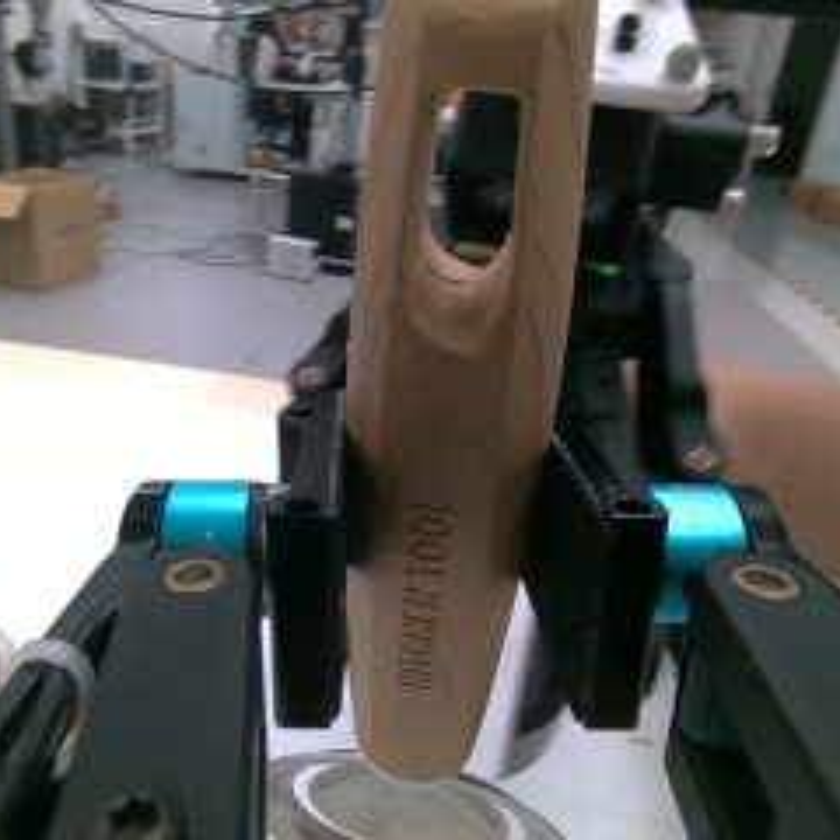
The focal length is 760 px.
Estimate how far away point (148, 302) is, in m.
2.634
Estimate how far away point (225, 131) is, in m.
4.554
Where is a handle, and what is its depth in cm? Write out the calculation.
Location: (460, 435)
Endpoints: (349, 376), (558, 395)
Apparent size = √((558 - 349)² + (395 - 376)²) = 210 px
True size ≈ 2.4 cm
Depth = focal length · true size / apparent size = 760 · 2.4 / 210 = 8.7 cm
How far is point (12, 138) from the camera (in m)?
3.264
